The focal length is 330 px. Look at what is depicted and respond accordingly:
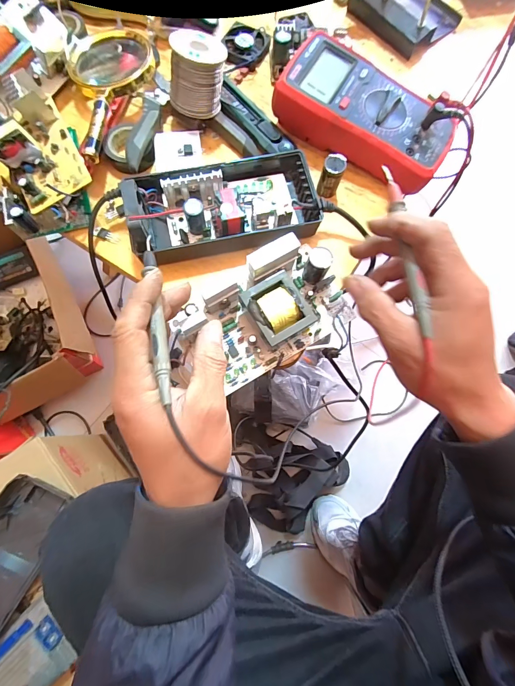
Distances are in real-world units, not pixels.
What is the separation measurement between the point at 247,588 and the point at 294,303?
281 mm

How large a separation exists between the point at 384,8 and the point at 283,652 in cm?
71.3

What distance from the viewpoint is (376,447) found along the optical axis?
31.19 inches

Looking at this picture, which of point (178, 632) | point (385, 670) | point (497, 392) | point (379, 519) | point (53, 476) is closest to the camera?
point (178, 632)

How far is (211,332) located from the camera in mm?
238

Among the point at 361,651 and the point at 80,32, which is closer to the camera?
the point at 361,651

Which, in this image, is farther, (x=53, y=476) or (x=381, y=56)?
(x=53, y=476)

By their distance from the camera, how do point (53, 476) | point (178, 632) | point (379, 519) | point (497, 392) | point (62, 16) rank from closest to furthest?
point (178, 632), point (497, 392), point (62, 16), point (53, 476), point (379, 519)

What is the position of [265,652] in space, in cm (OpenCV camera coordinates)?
(0.8, 29.0, 30.8)

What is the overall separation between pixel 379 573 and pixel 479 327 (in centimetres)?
53.3

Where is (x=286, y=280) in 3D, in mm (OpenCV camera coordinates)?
(25, -54, 288)

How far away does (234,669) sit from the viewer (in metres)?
0.29

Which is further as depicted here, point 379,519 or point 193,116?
point 379,519

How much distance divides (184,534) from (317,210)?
0.29 meters

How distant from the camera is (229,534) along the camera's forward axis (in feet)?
1.86

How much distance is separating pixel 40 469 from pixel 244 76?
0.61 meters

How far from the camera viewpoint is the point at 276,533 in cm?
75.8

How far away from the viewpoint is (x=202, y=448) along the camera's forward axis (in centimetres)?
20.9

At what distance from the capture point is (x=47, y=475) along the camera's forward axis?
1.670ft

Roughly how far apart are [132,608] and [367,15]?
0.64 meters

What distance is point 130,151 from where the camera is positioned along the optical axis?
1.035 ft

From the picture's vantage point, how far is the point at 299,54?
33.2 centimetres

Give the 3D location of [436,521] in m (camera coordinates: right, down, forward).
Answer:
(0.223, 0.223, 0.412)
